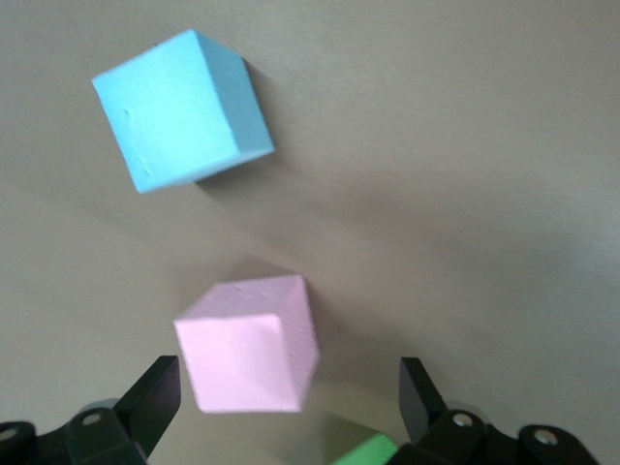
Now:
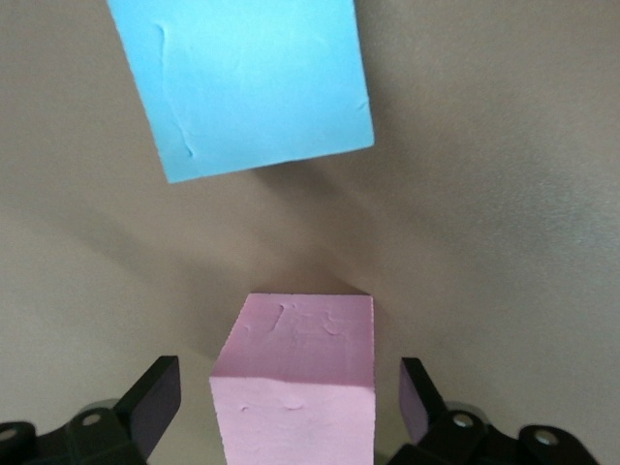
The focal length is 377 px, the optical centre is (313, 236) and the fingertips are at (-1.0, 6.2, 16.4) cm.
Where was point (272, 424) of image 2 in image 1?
[222, 358]
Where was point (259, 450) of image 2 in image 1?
[216, 382]
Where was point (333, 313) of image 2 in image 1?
[270, 286]
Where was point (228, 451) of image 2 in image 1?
[197, 386]
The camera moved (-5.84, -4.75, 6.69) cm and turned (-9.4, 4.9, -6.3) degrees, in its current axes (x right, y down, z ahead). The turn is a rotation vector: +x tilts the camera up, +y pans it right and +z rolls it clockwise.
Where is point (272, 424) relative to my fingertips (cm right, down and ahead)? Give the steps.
Match in image 1: (222, 358)
Lens distortion: small
Corrected for the turn = (222, 358) rotated by (9.4, -4.9, 6.3) degrees = (182, 283)
Disparity in y = 283 − 424 = -141 px
Pixels from centre = 283 − 236 = 47 px
Depth = (focal length × move down − pixels from centre × move ahead) ÷ disparity = (377 × (-4.75) − 47 × 6.69) ÷ (-141) = (-1790.75 − 314.43) ÷ (-141) = -2105.18 ÷ (-141) = 14.9 cm
Right of the camera = (x − centre x) × depth ÷ focal length = (272 − 313) × 14.9 ÷ 377 = -1.6 cm
Down from the camera = (y − centre y) × depth ÷ focal length = (424 − 236) × 14.9 ÷ 377 = 7.4 cm
Offset = (right, down, depth) − fingertips = (-1.6, 7.4, 14.9) − (-1.0, 6.2, 16.4) = (-0.6, 1.2, -1.5) cm
Between the fingers? maybe
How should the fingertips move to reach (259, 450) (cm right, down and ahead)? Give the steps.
Match in image 1: (216, 382)
Lens distortion: small
Corrected for the turn = (216, 382) rotated by (9.4, -4.9, 6.3) degrees = (174, 305)
Disparity in y = 305 − 450 = -145 px
Pixels from centre = 305 − 236 = 69 px
Depth = (focal length × move down − pixels from centre × move ahead) ÷ disparity = (377 × (-4.75) − 69 × 6.69) ÷ (-145) = (-1790.75 − 461.61) ÷ (-145) = -2252.36 ÷ (-145) = 15.5 cm
Right of the camera = (x − centre x) × depth ÷ focal length = (259 − 313) × 15.5 ÷ 377 = -2.2 cm
Down from the camera = (y − centre y) × depth ÷ focal length = (450 − 236) × 15.5 ÷ 377 = 8.8 cm
Offset = (right, down, depth) − fingertips = (-2.2, 8.8, 15.5) − (-1.0, 6.2, 16.4) = (-1.2, 2.6, -0.9) cm
Between the fingers? no
